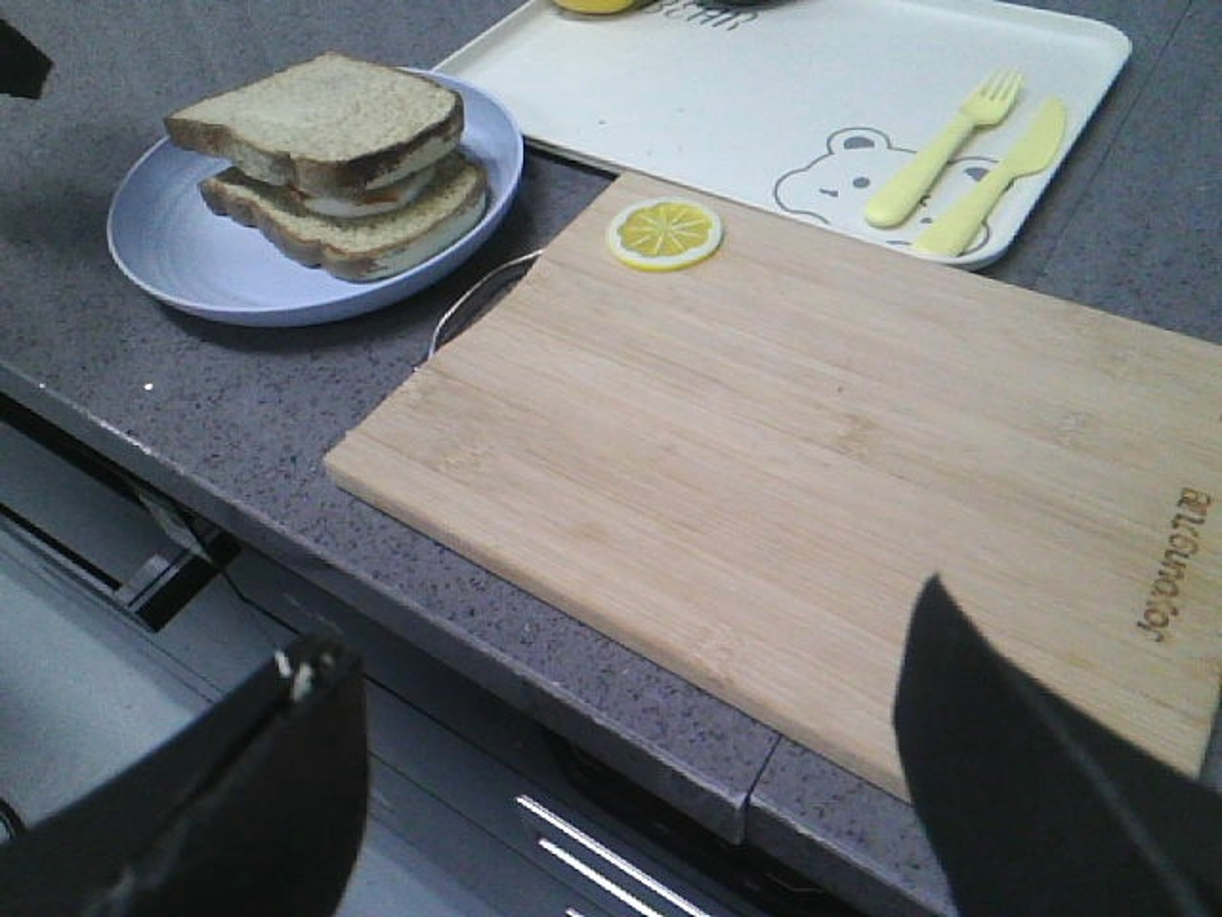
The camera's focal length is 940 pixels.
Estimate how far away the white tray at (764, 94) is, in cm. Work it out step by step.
Physical size: about 37.8 cm
Edge pixels: (486, 32), (1068, 151)
Apparent size = sqrt((1068 - 486)^2 + (151 - 32)^2) = 594 px
Depth = focal length * physical size / apparent size = 940 * 37.8 / 594 = 59.8 cm
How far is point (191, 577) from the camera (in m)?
0.625
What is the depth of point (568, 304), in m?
0.449
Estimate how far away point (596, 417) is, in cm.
40.0
